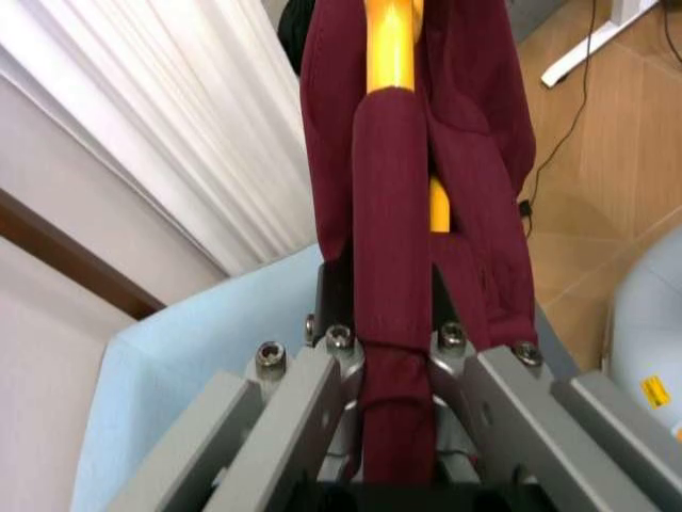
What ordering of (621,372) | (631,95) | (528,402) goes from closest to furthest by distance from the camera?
(528,402), (621,372), (631,95)

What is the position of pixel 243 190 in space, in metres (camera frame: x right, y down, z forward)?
(-0.314, -0.167, 1.141)

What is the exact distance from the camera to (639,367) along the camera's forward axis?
0.669 metres

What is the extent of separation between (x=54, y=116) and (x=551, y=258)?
1.454m

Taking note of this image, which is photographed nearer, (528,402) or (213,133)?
(528,402)

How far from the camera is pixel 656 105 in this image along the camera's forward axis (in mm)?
1077

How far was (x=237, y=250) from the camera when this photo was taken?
1.327 metres

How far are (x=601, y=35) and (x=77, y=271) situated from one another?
5.552 feet

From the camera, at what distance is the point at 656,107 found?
107.5 cm

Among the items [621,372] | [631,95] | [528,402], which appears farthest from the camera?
[631,95]

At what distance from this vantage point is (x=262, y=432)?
6.9 centimetres

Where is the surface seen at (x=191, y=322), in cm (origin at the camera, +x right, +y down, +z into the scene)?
(-28.3, 9.3, 66.2)

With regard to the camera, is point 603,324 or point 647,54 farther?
point 647,54

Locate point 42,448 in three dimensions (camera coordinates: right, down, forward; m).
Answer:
(-0.480, 0.231, 0.553)

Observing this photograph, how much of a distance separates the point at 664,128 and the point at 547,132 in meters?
0.307

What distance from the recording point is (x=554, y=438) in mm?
64

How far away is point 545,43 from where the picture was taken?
1370mm

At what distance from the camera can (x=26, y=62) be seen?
83.0cm

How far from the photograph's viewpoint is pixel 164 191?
109.9 centimetres

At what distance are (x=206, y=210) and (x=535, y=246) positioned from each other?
1088 mm

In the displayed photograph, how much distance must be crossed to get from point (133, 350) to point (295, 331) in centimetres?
30.5

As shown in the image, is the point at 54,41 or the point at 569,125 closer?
the point at 54,41

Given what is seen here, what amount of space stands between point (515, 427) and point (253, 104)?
1.089m
